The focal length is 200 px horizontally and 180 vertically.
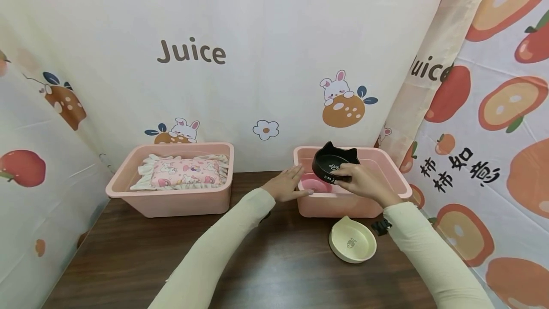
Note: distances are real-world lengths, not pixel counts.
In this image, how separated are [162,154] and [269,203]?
48.8cm

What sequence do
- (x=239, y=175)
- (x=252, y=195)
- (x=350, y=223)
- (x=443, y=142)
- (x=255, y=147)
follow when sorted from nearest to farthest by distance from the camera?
(x=252, y=195) → (x=443, y=142) → (x=350, y=223) → (x=255, y=147) → (x=239, y=175)

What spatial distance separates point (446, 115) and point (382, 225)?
0.338 metres

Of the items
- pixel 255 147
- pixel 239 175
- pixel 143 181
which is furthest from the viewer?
pixel 239 175

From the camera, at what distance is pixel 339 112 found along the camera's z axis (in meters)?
0.637

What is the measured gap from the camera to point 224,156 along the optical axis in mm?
707

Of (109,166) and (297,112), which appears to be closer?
(297,112)

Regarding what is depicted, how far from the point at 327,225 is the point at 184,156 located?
55.0cm

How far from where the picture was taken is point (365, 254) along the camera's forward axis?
57.1 cm

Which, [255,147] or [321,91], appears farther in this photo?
[255,147]

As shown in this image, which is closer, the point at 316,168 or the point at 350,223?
the point at 316,168

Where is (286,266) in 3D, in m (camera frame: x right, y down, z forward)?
(0.034, 0.337, 0.540)

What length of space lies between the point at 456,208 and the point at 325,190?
355 millimetres

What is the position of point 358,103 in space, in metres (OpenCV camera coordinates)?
(0.259, -0.178, 0.617)

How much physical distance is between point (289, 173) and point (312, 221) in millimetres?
214

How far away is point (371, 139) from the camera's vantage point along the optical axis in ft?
2.369

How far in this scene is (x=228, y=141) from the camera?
2.253 ft

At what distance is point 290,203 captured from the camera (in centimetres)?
70.4

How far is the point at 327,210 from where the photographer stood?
616 mm

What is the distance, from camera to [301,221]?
0.655m

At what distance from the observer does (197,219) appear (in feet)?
2.198

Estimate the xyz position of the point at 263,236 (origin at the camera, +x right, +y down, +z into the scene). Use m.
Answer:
(-0.032, 0.273, 0.601)

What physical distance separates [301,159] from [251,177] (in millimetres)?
232
